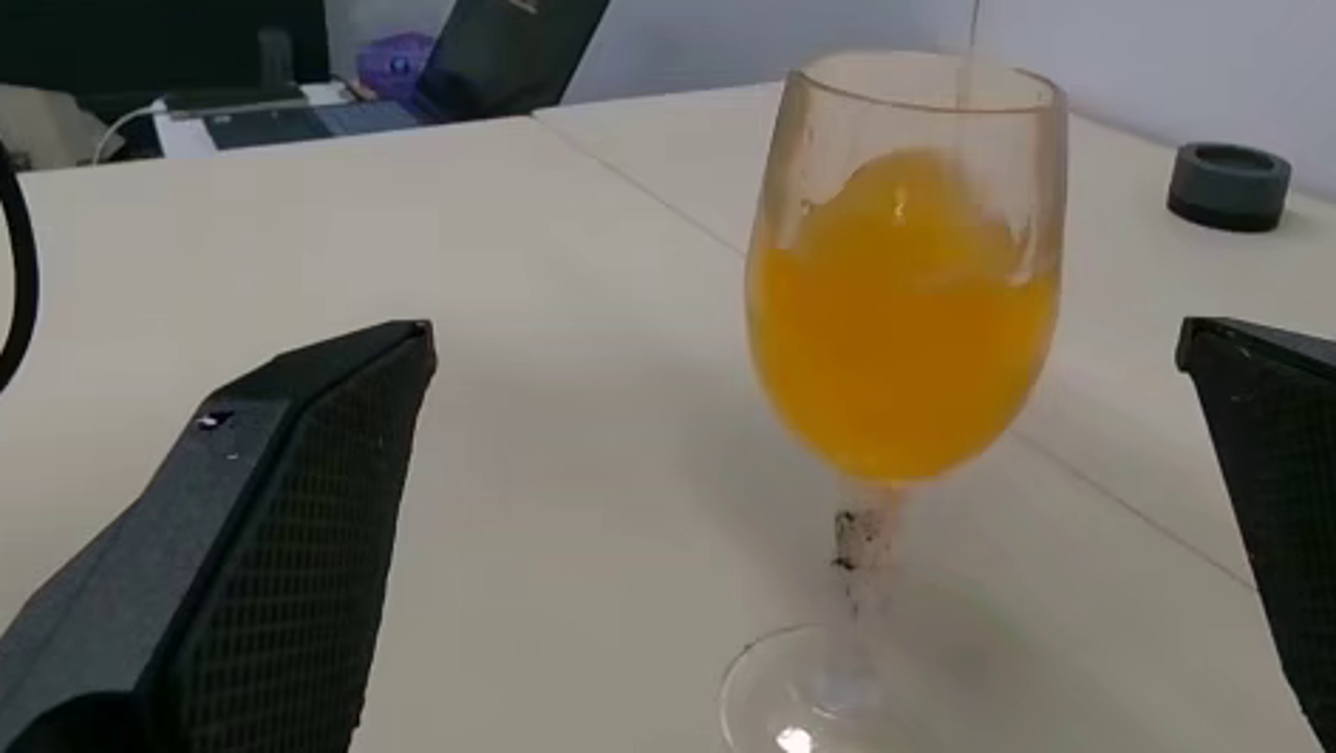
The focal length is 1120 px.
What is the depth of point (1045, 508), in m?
0.38
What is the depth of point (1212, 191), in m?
0.64
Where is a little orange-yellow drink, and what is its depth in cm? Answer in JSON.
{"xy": [901, 332], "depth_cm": 21.9}
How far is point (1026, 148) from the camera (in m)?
0.21
